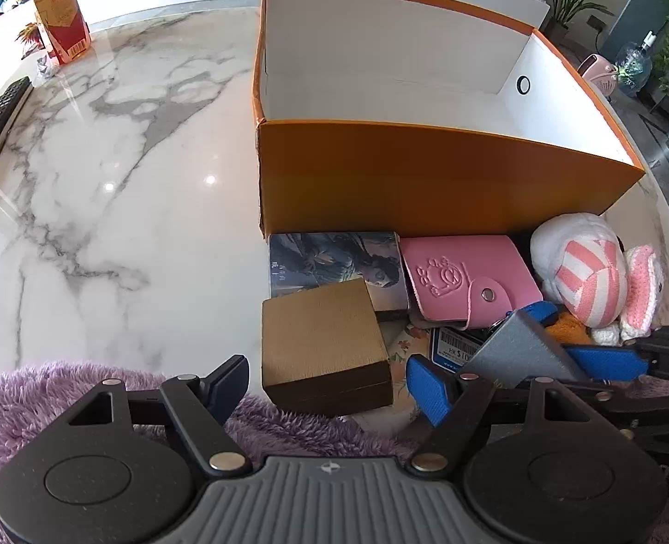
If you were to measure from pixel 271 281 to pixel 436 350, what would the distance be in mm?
110

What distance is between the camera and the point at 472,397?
0.09 m

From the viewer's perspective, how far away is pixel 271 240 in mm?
217

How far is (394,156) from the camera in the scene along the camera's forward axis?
16.4 centimetres

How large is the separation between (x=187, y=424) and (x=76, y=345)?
190 millimetres

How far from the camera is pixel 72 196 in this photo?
0.24 meters

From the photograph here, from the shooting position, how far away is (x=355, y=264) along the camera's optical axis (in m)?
0.22

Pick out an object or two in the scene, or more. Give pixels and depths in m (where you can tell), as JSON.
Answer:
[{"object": "pink striped plush", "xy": [582, 275], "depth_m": 0.181}, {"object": "empty orange box", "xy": [421, 174], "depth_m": 0.179}, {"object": "purple fluffy rug", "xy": [75, 386], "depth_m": 0.111}, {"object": "brown box", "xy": [324, 345], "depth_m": 0.156}, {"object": "pink wallet", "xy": [462, 280], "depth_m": 0.220}, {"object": "red carton", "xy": [61, 21]}]

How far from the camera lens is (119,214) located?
0.23 metres

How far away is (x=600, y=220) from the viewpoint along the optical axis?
8.08 inches

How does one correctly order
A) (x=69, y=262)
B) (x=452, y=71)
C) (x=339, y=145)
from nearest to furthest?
(x=339, y=145)
(x=69, y=262)
(x=452, y=71)

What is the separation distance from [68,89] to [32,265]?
0.26m

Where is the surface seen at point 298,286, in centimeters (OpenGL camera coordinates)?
(-2.2, -0.8, -20.6)

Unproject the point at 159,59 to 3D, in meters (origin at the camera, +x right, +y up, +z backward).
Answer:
(-0.214, 0.263, -0.324)

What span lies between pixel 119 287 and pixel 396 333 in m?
0.19

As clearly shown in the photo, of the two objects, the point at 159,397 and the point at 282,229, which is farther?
the point at 282,229

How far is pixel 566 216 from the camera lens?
22.1 centimetres

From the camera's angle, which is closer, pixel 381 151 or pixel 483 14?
pixel 381 151
